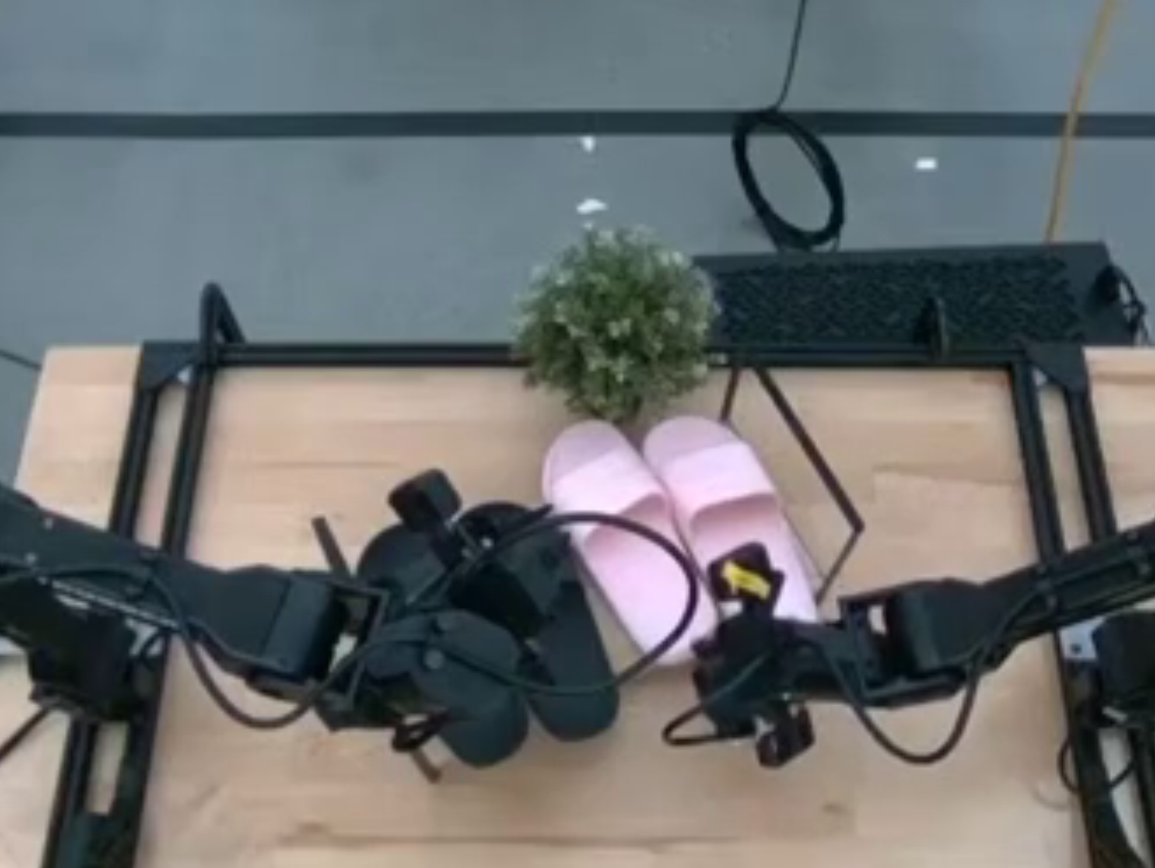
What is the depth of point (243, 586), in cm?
67.3
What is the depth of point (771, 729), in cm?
90.5
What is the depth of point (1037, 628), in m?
0.739
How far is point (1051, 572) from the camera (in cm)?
72.4
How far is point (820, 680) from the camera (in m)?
0.778
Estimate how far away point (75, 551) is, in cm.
65.3
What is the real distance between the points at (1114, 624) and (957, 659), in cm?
23.5
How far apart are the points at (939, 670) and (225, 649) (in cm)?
46.6
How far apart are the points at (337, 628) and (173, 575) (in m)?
0.102
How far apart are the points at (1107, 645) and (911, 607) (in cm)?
25.3
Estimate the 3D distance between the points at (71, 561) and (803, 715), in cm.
56.9
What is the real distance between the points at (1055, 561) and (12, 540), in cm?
64.1
